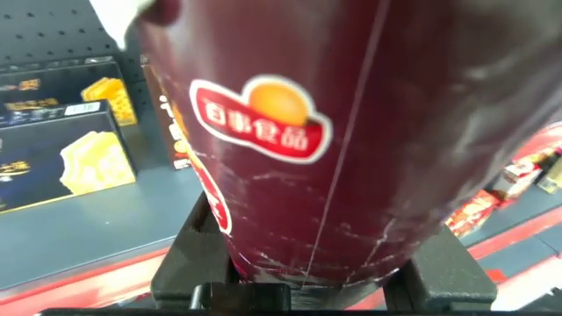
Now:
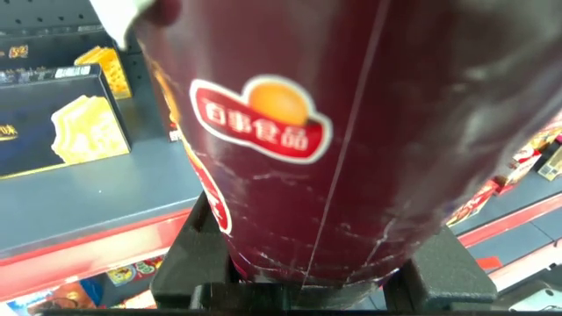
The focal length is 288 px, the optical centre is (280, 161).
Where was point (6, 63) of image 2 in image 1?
[17, 96]
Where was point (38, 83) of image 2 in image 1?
[50, 121]
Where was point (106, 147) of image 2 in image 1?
[113, 178]
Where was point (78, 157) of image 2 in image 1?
[86, 188]
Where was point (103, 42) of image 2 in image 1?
[110, 74]
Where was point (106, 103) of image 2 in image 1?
[114, 137]
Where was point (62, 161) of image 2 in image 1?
[70, 192]
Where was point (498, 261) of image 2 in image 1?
[501, 274]
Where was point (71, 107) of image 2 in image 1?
[80, 142]
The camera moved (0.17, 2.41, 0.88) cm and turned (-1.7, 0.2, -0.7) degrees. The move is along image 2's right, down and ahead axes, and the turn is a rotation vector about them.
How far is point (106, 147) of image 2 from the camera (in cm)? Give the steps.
In image 1: (113, 178)
Lens distortion: small
Corrected for the turn = (113, 178) rotated by (1.7, -0.2, 0.7) degrees = (112, 167)
Shift in y = 167 - 147 = 20 px
Pixels from centre = 167 - 161 = 6 px
Depth = (focal length * move down - pixels from centre * move ahead) / shift = (288 * 2.41 - 6 * 0.88) / 20 = (694.08 - 5.28) / 20 = 688.8 / 20 = 34.4 cm
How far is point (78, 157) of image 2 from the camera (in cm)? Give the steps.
In image 1: (86, 188)
Lens distortion: small
Corrected for the turn = (86, 188) rotated by (1.7, -0.2, 0.7) degrees = (85, 177)
Shift in y = 177 - 157 = 20 px
Pixels from centre = 177 - 161 = 16 px
Depth = (focal length * move down - pixels from centre * move ahead) / shift = (288 * 2.41 - 16 * 0.88) / 20 = (694.08 - 14.08) / 20 = 680 / 20 = 34.0 cm
